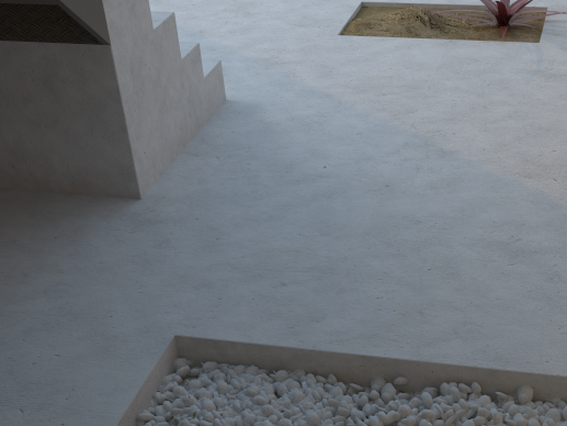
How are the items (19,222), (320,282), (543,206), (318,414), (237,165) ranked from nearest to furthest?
1. (318,414)
2. (320,282)
3. (543,206)
4. (19,222)
5. (237,165)

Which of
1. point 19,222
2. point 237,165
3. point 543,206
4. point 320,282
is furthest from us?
point 237,165

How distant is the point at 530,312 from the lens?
2820 mm

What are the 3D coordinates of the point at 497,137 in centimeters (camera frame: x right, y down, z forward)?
(86, -30, 388)

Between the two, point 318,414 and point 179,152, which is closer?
point 318,414

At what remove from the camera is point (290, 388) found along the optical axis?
2738mm

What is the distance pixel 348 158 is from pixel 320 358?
4.06 ft

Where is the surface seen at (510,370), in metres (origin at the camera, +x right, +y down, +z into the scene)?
(0.62, 0.43, 2.59)

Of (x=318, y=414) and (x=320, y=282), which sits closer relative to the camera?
(x=318, y=414)

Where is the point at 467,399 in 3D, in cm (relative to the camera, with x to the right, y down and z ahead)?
(51, 52, 263)

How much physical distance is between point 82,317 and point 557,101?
226cm

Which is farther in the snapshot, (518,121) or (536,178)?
(518,121)

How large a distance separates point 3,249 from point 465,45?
8.21ft

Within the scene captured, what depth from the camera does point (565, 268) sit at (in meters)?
3.01

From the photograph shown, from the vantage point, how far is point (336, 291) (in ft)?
9.87

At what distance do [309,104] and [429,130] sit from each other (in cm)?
59

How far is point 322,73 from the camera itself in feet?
15.2

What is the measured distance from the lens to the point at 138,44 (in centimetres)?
358

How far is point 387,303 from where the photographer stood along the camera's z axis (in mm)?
2927

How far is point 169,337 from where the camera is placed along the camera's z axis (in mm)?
2873

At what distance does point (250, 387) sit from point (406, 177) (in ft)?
4.06

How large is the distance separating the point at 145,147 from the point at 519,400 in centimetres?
175

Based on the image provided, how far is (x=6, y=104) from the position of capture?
3.63 metres
